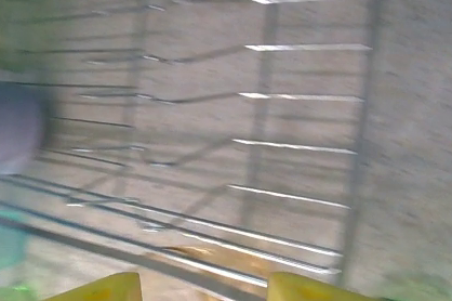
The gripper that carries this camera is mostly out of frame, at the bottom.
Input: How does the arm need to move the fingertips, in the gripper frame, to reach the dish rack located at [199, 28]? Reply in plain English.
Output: 0.001 metres left, 0.001 metres up and 0.266 metres forward, relative to the hand.
